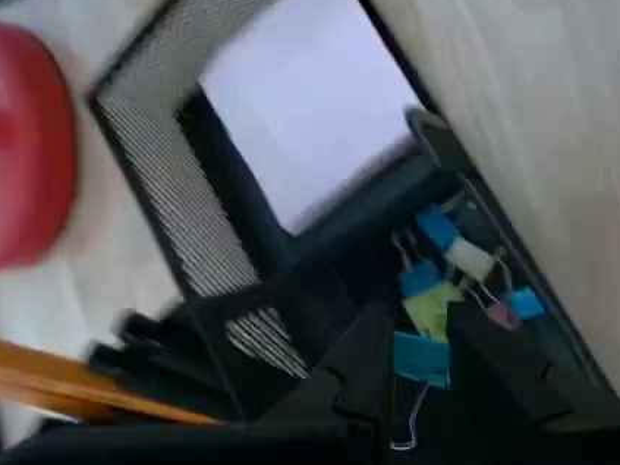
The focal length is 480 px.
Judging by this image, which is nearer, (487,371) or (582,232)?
(487,371)

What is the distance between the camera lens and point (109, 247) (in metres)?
0.277

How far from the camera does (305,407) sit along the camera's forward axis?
0.203ft

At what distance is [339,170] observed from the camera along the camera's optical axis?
175 mm

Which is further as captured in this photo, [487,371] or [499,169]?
[499,169]

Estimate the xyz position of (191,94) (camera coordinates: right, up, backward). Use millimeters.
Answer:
(-50, 60, -214)

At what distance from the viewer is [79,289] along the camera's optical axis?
11.57 inches

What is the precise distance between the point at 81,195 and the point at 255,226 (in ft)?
0.432

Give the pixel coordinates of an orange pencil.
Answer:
[21,379]

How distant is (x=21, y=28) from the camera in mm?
294

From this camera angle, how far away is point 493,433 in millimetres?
70

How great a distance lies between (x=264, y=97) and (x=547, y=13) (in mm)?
107

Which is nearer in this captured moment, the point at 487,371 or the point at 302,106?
the point at 487,371

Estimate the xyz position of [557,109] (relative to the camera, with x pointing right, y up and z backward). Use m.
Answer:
(0.084, 0.042, -0.152)

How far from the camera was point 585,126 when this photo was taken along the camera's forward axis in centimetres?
14.8

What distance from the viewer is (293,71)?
18.3cm

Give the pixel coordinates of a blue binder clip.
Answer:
(418,357)

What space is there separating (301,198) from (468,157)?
64 mm
